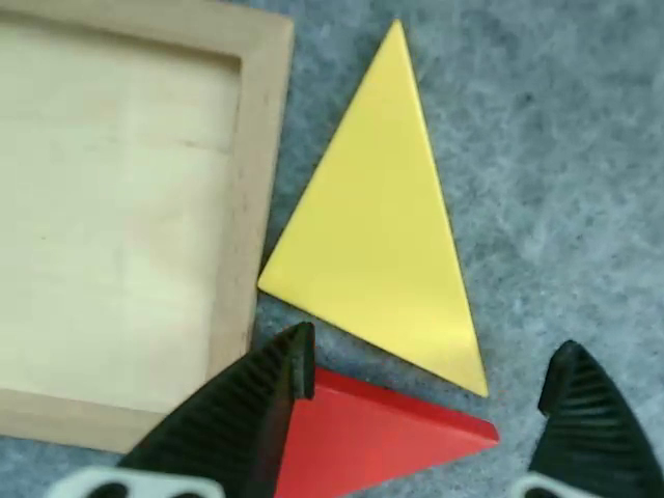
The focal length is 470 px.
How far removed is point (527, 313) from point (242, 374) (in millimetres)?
78

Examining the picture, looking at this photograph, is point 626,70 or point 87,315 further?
point 87,315

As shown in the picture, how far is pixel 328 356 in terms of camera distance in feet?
0.439

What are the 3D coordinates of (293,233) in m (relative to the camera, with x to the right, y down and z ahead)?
(-0.012, -0.004, 0.114)

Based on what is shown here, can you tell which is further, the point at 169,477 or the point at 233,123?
the point at 233,123

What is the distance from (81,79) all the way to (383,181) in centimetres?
7.3

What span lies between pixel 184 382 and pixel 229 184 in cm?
6.1

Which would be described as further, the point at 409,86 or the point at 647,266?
the point at 647,266

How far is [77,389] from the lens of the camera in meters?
0.136

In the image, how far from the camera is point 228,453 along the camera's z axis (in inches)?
3.21

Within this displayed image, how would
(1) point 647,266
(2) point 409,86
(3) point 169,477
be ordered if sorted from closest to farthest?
(3) point 169,477
(2) point 409,86
(1) point 647,266

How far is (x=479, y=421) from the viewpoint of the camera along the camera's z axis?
13.8 centimetres

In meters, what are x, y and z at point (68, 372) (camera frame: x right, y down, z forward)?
(-0.079, 0.035, 0.134)

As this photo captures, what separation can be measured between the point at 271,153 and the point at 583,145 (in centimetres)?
7.4

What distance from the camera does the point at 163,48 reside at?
10.3 centimetres

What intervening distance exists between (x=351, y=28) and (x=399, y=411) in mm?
98

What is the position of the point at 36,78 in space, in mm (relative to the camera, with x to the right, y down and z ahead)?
(-71, -39, 107)

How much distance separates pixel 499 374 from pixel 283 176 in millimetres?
83

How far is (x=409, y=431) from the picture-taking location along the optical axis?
13.1 cm

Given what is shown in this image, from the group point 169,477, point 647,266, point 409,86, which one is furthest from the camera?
point 647,266

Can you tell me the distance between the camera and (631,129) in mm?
111

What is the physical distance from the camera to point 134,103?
4.30 inches

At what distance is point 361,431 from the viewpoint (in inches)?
5.18
